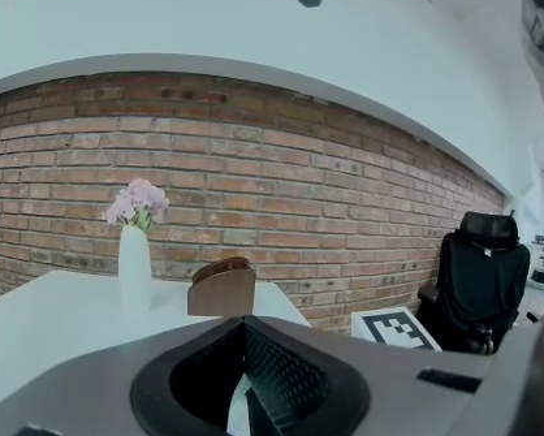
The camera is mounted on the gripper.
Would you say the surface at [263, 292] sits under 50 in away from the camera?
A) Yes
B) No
A
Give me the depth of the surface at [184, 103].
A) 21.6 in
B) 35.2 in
A
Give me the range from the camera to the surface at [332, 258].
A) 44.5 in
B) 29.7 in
B
